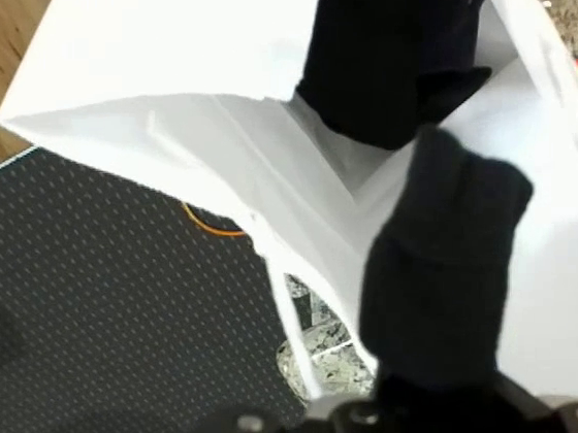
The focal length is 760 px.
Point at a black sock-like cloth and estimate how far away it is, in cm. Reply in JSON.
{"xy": [442, 263], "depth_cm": 13.2}
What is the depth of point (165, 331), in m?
1.683
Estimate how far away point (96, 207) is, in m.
1.512
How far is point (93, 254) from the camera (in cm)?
156.9
